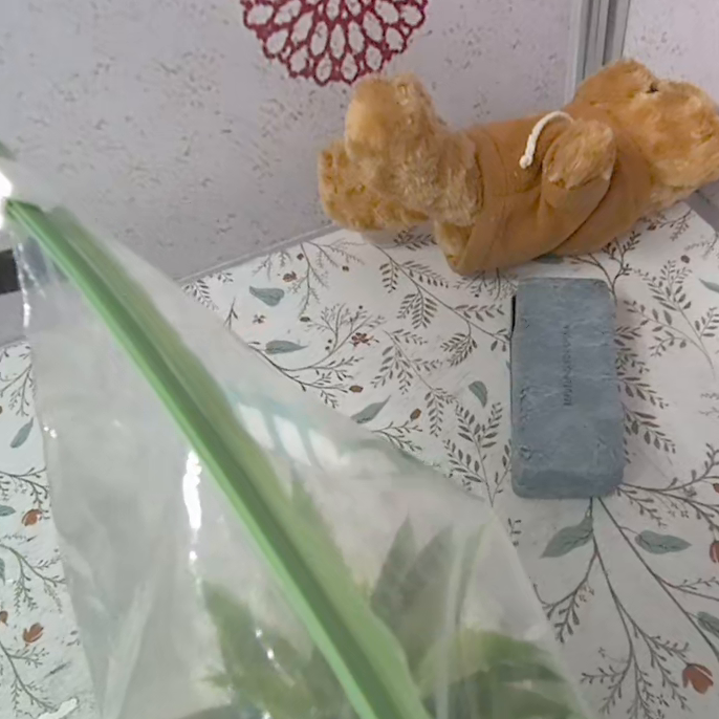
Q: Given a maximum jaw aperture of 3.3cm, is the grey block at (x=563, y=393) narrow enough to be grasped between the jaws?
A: no
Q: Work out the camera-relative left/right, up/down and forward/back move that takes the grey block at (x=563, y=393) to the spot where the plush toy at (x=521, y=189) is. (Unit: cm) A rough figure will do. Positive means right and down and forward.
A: -2, -14, 5
